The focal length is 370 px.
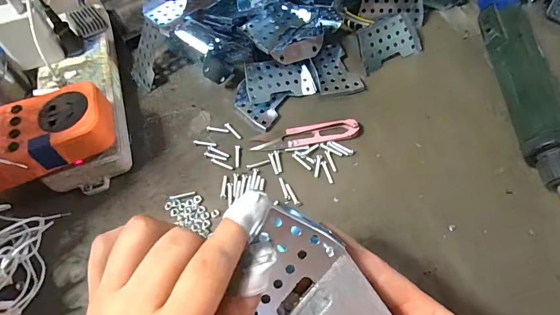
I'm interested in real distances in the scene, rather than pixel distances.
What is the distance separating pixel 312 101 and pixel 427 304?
0.749ft

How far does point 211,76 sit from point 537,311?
1.113ft

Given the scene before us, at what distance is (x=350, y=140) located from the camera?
0.348m

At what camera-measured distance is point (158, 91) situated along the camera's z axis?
396 mm

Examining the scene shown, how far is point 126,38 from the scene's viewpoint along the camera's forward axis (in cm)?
42.7

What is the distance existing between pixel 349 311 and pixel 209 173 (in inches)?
7.61

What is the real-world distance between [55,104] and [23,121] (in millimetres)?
28

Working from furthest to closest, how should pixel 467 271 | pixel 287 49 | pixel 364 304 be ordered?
pixel 287 49 > pixel 467 271 > pixel 364 304

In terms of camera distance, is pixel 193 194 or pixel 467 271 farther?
pixel 193 194

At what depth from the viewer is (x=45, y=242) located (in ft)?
1.020

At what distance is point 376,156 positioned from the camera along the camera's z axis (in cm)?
33.9

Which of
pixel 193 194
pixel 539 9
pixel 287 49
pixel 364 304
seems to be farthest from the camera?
pixel 539 9

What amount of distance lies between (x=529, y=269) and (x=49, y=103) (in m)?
0.413

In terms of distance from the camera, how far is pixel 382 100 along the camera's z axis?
37.5 cm

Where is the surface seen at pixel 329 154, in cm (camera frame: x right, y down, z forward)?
(4.6, -0.3, 34.1)

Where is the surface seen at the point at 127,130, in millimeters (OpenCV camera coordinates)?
(-154, -27, 367)

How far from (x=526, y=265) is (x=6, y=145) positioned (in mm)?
422

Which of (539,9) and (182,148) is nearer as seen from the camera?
(182,148)

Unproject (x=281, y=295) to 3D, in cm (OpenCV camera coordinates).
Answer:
(0.1, 7.2, 19.1)

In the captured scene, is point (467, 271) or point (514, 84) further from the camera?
point (514, 84)

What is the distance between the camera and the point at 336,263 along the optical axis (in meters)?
0.190

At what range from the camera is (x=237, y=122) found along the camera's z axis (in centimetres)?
36.7

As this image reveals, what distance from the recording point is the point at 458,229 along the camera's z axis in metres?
0.299
